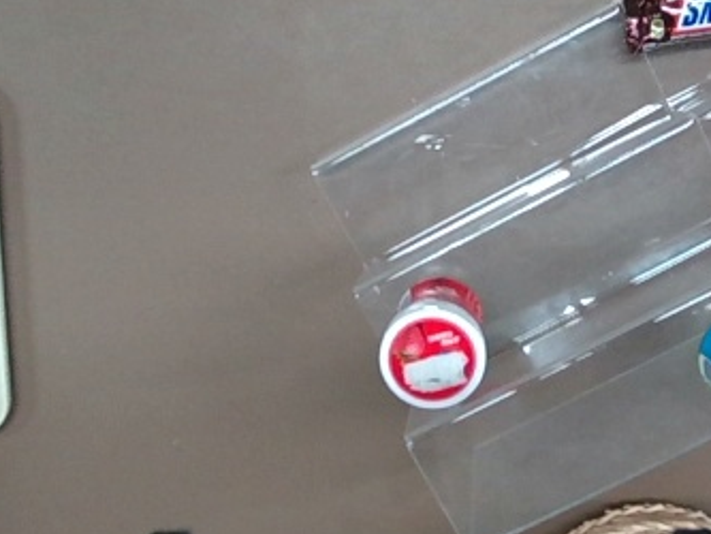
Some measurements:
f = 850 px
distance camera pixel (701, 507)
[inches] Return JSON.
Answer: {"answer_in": 23.2}
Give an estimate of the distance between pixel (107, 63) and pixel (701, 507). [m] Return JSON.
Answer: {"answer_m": 0.516}
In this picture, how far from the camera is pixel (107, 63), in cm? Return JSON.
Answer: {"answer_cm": 59.7}
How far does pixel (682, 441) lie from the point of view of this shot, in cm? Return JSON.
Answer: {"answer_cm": 49.3}
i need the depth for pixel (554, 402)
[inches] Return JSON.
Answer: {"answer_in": 20.2}
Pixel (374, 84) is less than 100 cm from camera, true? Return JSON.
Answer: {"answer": true}
